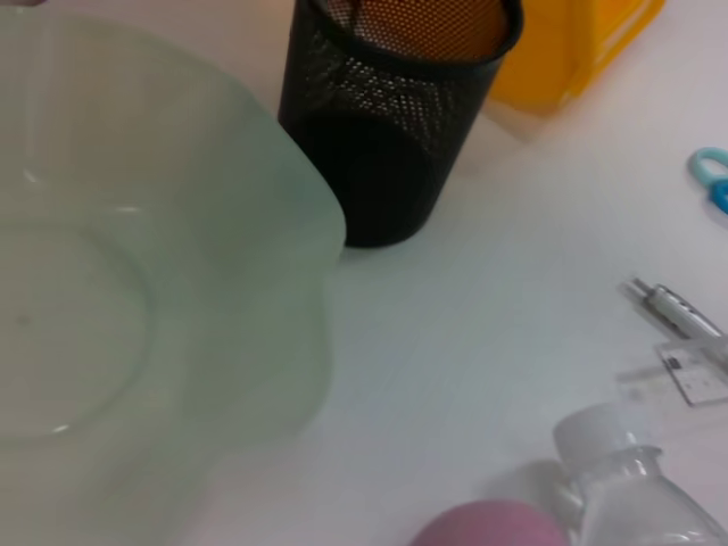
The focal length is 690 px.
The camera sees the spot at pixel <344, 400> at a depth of 26.8 cm.
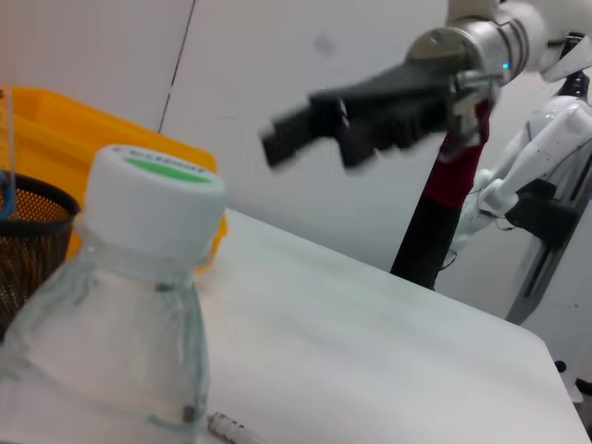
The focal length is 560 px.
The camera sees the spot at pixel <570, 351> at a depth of 178.1 cm.
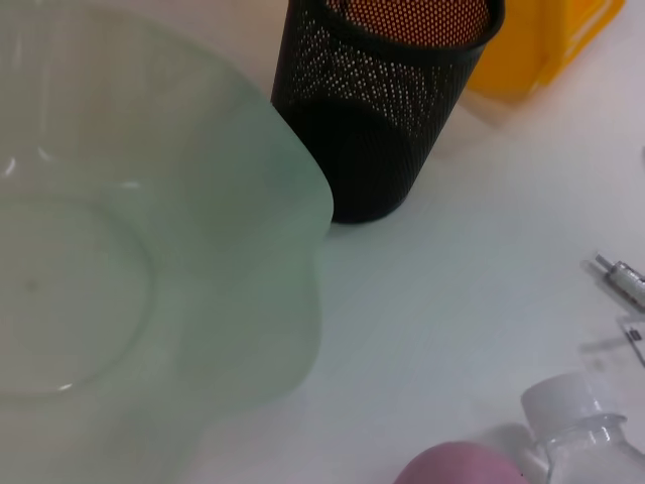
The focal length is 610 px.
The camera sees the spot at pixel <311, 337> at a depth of 25.8 cm.
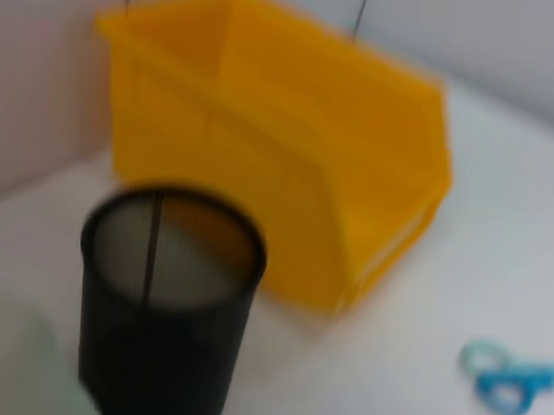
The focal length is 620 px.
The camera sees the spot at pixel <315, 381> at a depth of 37.0 cm.
